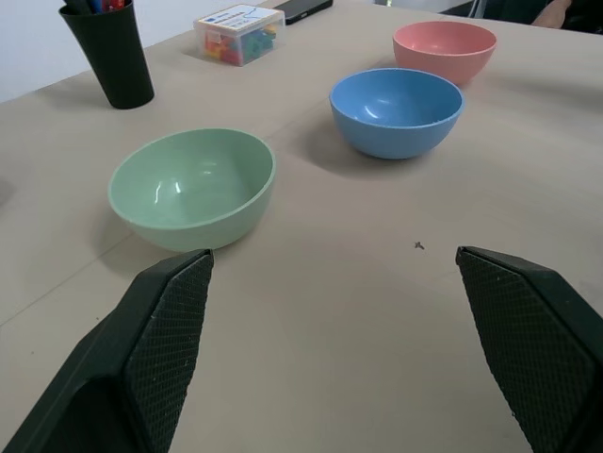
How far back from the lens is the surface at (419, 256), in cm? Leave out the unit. 28.8
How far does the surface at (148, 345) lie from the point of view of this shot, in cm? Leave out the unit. 6.3
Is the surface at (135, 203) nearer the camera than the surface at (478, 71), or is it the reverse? surface at (135, 203)
